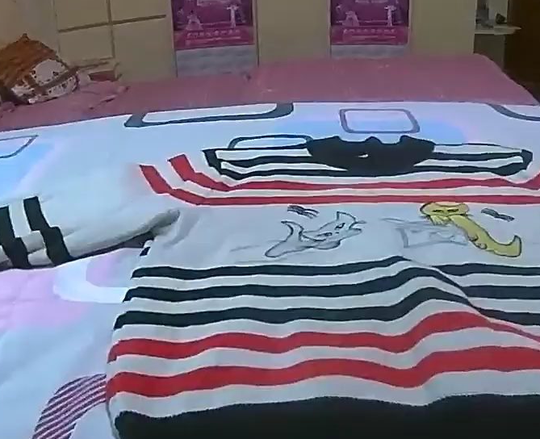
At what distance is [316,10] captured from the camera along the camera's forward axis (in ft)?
9.544

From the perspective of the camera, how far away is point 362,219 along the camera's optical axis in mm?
575

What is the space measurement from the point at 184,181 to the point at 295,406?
0.368 m

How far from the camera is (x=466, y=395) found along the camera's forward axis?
338mm

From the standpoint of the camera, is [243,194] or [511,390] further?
[243,194]

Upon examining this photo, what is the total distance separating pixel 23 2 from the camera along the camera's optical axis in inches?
94.49

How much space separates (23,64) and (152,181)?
5.963 feet

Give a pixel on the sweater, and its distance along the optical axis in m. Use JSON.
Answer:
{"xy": [403, 306], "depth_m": 0.430}

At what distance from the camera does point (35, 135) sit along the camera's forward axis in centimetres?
91.6

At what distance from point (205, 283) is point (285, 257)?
0.076 metres

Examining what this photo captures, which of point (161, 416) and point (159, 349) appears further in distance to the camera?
point (159, 349)

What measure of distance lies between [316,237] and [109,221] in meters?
0.202

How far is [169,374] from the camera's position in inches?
14.91

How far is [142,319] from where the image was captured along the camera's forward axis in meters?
0.434

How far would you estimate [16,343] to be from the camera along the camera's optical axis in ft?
1.393

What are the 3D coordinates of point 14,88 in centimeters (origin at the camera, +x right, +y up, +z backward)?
(-97.2, 53.3, -210.7)

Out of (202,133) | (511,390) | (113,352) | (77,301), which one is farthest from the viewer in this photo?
(202,133)

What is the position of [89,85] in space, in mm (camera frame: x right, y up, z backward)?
(-754, 578, -2391)
